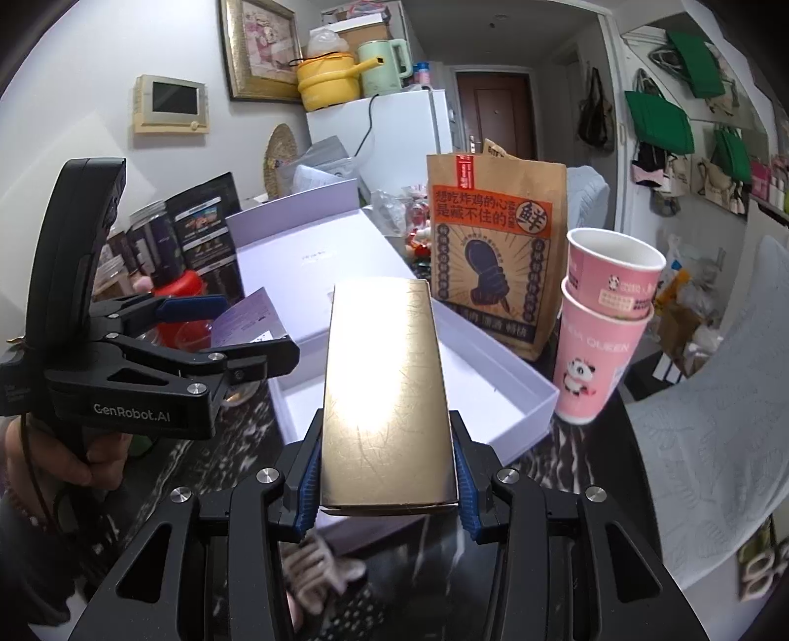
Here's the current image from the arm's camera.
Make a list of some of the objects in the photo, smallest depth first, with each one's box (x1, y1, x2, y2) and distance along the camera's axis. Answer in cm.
1. pink paper cup: [567, 228, 666, 320], 16.0 cm
2. pink paper cup: [553, 277, 653, 425], 19.8 cm
3. brown paper bag: [428, 147, 567, 360], 30.7 cm
4. gray fabric chair: [567, 166, 610, 229], 41.8 cm
5. white open box: [228, 181, 558, 552], 42.9 cm
6. white refrigerator: [307, 89, 453, 195], 85.5 cm

